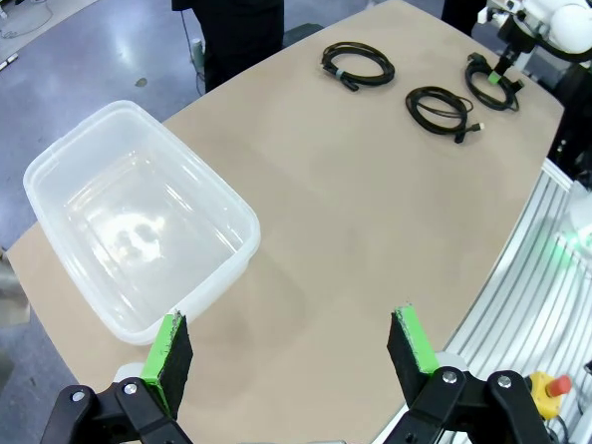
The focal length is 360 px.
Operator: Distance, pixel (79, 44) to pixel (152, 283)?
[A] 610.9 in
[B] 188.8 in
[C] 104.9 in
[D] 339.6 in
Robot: C
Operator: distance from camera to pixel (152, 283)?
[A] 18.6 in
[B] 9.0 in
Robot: A
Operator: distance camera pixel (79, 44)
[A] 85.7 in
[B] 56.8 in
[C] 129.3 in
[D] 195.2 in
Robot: A
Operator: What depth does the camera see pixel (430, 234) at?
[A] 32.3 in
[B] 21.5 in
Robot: B
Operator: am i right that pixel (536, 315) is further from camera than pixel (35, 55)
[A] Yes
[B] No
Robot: B
